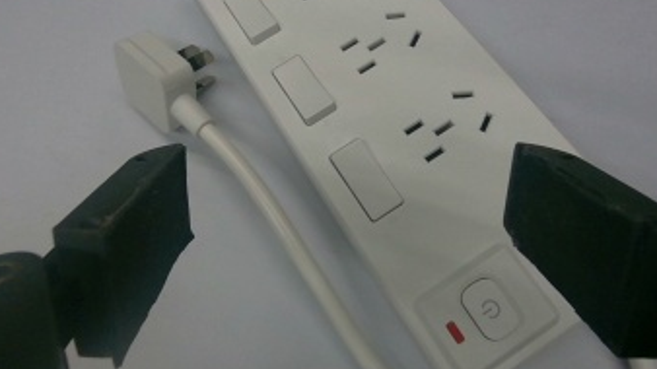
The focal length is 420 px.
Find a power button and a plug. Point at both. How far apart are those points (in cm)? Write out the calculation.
Power button: at (488, 303), depth ≈ 13.5 cm
Plug: at (156, 68), depth ≈ 16.7 cm
Difference across the image ≈ 14.3 cm
Depth difference = 16.7 - 13.5 = 3.2 cm
Straight-line distance = √(difference across the image² + depth difference²) = √(14.3² + 3.2²) = 14.7 cm
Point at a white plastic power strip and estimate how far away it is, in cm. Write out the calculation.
Location: (405, 117)
Edges: (315, 185), (497, 66)
Span in the image = √((497 - 315)² + (185 - 66)²) = 217 px
True span ≈ 8.5 cm
Depth = focal length · true span / span in the image = 420 · 8.5 / 217 = 16.5 cm
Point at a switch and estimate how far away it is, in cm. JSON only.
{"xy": [255, 20], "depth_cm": 18.1}
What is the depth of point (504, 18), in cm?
19.7
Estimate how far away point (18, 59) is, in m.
0.221
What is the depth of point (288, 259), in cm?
17.3
